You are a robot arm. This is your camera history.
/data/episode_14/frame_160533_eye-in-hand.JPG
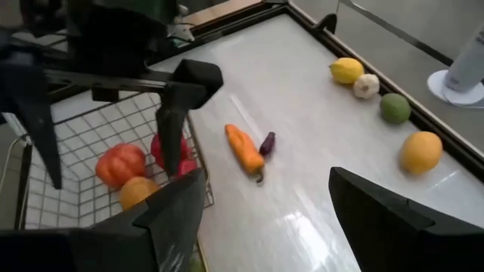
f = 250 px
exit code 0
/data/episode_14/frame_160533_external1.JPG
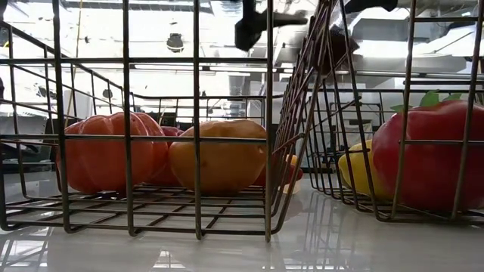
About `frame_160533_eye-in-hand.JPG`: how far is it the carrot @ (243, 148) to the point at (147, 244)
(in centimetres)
38.6
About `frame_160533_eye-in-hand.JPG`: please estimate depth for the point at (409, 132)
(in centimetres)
45.4
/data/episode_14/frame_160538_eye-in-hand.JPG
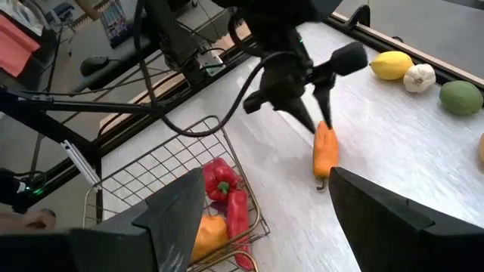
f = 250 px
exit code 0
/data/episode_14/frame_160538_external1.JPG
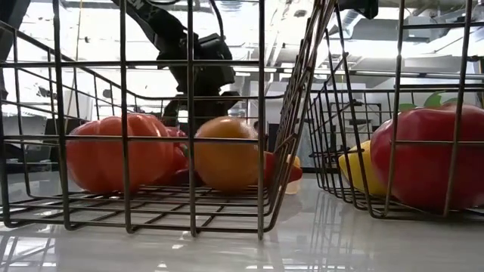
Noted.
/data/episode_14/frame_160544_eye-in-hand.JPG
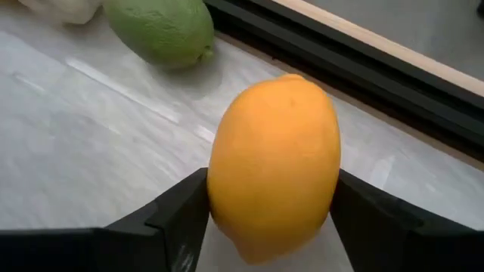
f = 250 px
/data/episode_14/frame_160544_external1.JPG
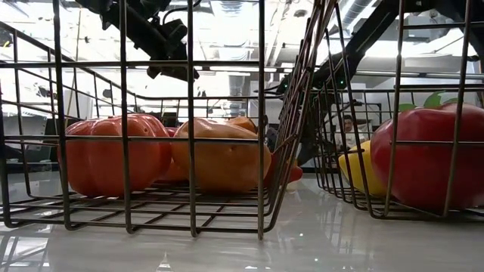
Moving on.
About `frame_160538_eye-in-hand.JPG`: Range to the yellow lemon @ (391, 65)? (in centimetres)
45.9
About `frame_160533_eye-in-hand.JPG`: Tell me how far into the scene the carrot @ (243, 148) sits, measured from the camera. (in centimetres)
44.3
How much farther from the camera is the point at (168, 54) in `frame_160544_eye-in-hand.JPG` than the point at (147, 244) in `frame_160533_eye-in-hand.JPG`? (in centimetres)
7.4
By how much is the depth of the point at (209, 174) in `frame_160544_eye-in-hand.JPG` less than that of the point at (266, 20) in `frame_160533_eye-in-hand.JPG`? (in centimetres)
64.5
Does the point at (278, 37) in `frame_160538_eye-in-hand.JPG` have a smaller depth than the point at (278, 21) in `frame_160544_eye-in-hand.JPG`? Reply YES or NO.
NO
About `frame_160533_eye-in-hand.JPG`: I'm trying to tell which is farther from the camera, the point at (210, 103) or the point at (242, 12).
point at (242, 12)
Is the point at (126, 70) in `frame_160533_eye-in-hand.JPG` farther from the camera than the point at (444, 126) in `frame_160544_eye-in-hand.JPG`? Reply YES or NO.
YES
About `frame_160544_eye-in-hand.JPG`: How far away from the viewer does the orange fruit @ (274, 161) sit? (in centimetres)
8.2
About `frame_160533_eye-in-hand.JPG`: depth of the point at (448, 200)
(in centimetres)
37.8
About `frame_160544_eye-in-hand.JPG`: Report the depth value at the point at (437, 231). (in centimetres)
5.5
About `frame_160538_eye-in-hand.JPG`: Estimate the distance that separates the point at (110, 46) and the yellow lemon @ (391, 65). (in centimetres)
97.6
